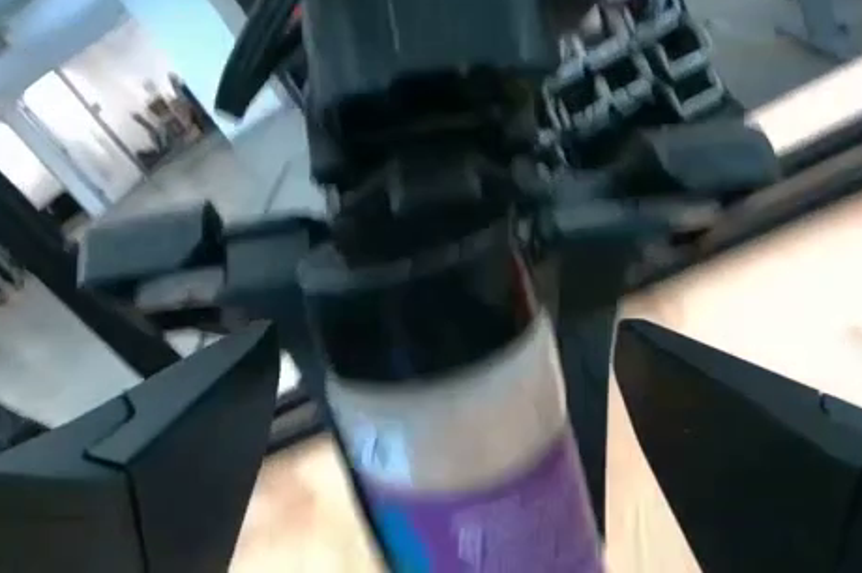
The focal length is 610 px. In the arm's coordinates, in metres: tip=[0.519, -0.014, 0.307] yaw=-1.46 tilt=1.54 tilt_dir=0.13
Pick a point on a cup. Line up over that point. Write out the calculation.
Cup: pixel (467, 442)
Spot straight below the gripper: (446, 344)
Gap right in the image: about -0.006 m, after correcting for the viewing angle (in raw pixels, the point is right of the landing spot)
Gap up in the image: about -0.007 m
Image right, in the arm's axes = (cos(yaw), sin(yaw)) = (cos(-1.46), sin(-1.46)) = (0.111, -0.994)
Image up, in the arm's axes = (-sin(yaw), cos(yaw)) = (0.994, 0.111)
Move = gap right * image right + gap up * image up = -0.006 * (0.111, -0.994) + (-0.007) * (0.994, 0.111) = (-0.008, 0.005) m
New position = tip + move = (0.519, -0.014) + (-0.008, 0.005) = (0.511, -0.009) m
Distance to move = sqrt((-0.008)^2 + 0.005^2) = 0.009 m
Lined up before moving (within 0.02 m)? 0.009 < 0.02, so yes
